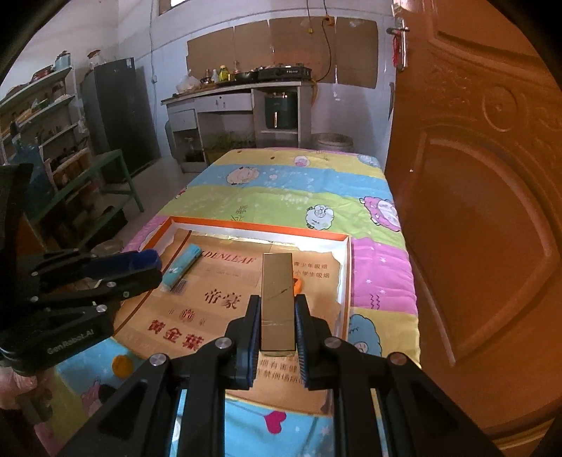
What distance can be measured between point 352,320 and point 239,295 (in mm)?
140

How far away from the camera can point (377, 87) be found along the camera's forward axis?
1.267 metres

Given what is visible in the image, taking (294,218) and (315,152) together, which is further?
(315,152)

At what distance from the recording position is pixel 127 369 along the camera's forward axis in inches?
6.90

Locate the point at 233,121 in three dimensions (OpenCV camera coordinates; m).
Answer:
(-0.405, -1.091, 1.643)

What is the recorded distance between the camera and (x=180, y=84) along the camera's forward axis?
1.303 metres

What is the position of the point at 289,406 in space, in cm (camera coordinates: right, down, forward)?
(1.0, 14.5, 15.5)

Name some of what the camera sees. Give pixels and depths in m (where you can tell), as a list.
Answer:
- blue cap (145,258): 0.162 m
- box (346,274): 0.253 m
- gold rectangular block (277,298): 0.113 m
- orange cap (298,284)
- lighter (182,265): 0.287 m

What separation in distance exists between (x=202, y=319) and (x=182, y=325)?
2.6cm

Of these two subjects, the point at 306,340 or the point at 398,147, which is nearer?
the point at 306,340

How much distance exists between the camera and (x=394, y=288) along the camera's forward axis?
10.00 inches

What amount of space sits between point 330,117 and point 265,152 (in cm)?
132.5

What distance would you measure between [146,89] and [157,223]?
268.8 cm

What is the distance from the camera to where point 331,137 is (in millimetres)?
1496

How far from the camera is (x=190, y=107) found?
4.412 ft

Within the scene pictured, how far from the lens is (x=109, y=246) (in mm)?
750

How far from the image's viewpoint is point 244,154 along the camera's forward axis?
0.649 metres

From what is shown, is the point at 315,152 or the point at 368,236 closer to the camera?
the point at 368,236
